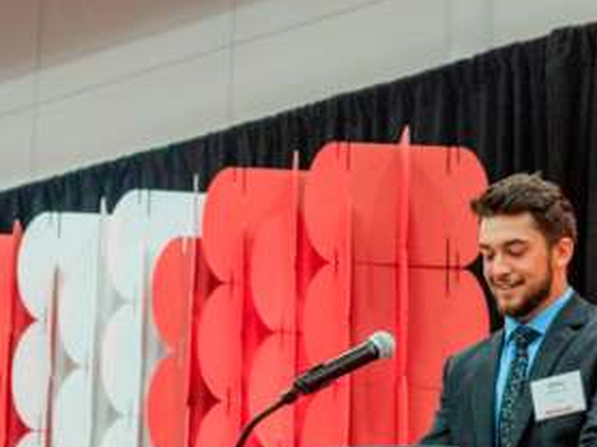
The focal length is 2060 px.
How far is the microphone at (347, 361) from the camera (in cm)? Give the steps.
Edge pixels: (287, 393), (395, 339)
True size across the view ≈ 15.3 cm
Size in pixels = √((395 − 287)² + (393 − 339)²) = 121 px
Distance from the camera = focal length × true size / size in pixels = 2060 × 15.3 / 121 = 260.5 cm
